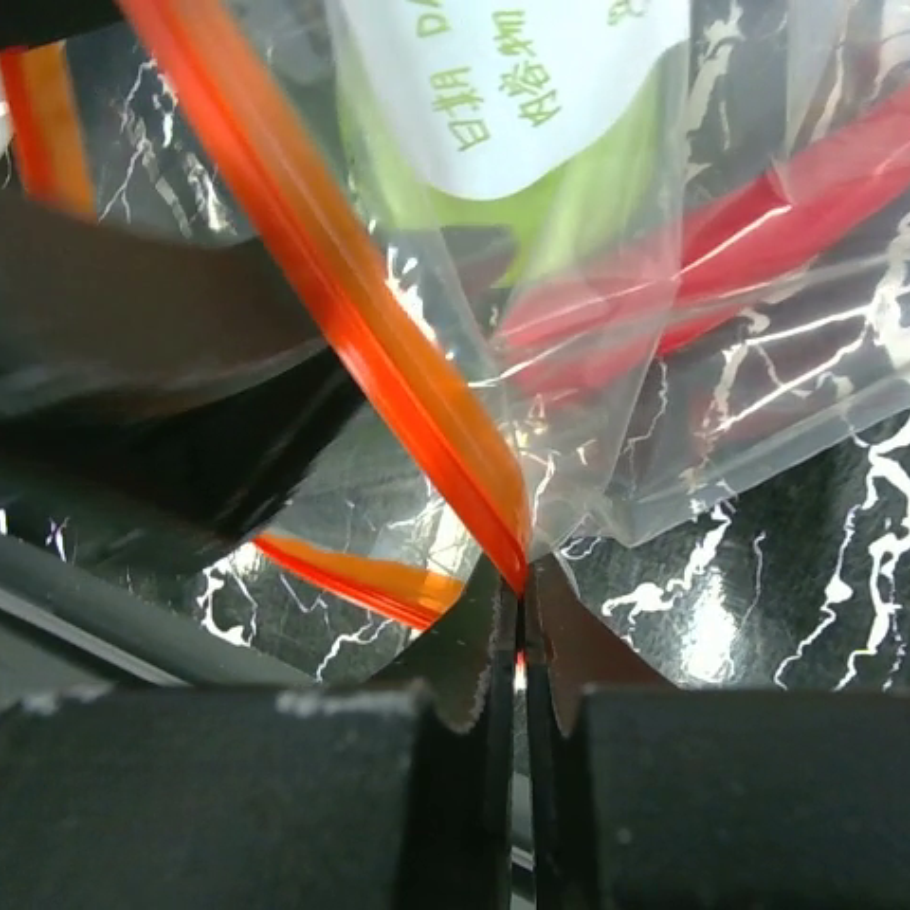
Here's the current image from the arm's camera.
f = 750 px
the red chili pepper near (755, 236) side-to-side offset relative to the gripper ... right by 65 mm
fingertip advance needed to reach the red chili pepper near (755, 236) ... 100 mm
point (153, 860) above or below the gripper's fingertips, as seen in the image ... below
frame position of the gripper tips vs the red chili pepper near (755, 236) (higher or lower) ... lower
